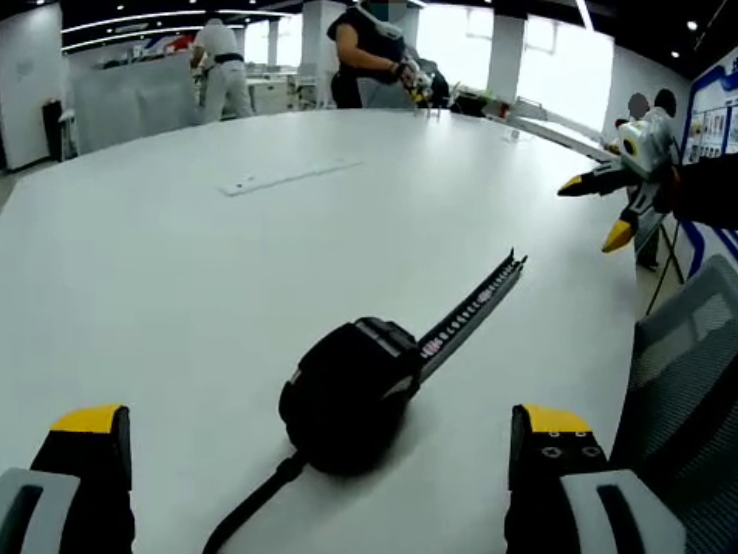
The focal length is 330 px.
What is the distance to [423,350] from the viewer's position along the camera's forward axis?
26.3cm

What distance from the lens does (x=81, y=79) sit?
1.879 feet

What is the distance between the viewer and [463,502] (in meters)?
0.17

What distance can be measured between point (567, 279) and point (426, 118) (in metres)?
1.29

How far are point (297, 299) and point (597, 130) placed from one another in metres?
5.64

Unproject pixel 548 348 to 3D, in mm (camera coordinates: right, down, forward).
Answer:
(187, 75, 296)

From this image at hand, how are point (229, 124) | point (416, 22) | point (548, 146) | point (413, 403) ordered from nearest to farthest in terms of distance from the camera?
point (413, 403) → point (229, 124) → point (548, 146) → point (416, 22)

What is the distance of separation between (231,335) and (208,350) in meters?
0.03

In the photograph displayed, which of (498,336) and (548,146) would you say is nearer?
(498,336)

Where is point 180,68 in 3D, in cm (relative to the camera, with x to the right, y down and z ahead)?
(-63.6, -72.3, 82.3)

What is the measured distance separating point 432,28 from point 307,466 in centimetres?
681.5

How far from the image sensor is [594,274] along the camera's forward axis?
0.44 metres

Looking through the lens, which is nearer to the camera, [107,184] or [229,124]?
[107,184]

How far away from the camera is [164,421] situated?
0.604 ft

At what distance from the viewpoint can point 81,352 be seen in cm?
20.4

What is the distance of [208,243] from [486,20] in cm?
626.7

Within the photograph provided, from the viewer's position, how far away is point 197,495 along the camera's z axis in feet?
0.49

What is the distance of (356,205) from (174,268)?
291 millimetres

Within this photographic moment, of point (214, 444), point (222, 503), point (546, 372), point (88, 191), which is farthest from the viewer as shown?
point (88, 191)

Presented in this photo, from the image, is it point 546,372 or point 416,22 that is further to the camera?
point 416,22

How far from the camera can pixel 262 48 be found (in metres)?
5.23

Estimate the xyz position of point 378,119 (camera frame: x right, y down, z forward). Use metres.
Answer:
(0.049, -0.633, 1.218)

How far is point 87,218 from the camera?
0.38m
